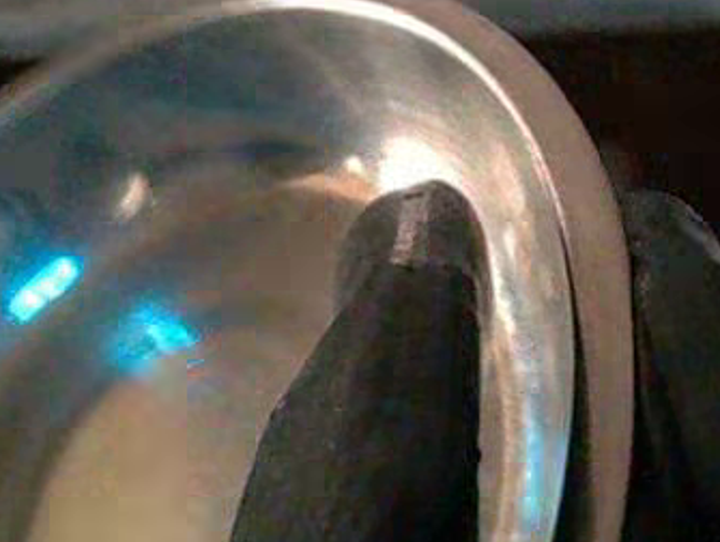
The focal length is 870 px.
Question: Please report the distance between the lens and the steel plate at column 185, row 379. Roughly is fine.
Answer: ~6 inches

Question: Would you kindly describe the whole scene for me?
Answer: This is a slightly blurry close-up of a shiny metal dish with one dark gripper finger over its inner side and another just outside its rim. The polished surface shows bright warm highlights and vivid blue reflections. The background at the upper right is very dark.

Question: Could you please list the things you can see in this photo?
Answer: I can see a shiny metal dish, which may be a plate or bowl, and two dark gripper fingers.

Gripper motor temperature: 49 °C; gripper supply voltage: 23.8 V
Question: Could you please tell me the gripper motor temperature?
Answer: The gripper motor temperature is 49 °C.

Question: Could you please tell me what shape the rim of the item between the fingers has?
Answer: Curved and rounded

